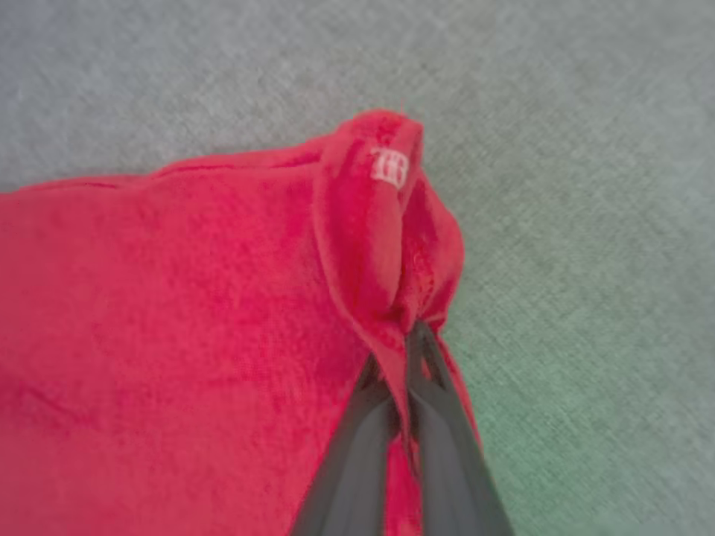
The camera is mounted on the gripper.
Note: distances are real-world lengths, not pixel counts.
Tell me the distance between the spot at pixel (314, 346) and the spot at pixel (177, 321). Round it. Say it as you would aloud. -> four centimetres
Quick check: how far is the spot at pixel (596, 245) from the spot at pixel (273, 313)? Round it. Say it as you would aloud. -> nine centimetres
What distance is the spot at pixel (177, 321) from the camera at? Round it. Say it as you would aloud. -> eleven centimetres
